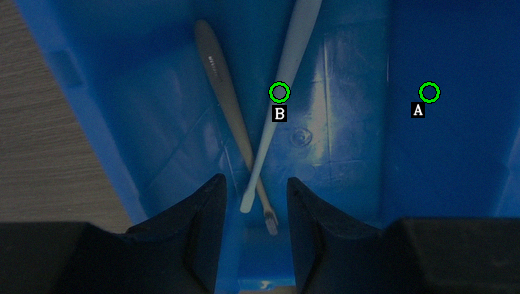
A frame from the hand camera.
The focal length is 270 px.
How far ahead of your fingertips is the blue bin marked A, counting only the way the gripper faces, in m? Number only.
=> 0.023
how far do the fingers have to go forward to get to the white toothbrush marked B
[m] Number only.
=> 0.061
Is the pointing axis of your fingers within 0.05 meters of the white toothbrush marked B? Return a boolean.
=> true
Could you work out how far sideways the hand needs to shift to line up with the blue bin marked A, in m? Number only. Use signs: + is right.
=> 0.087
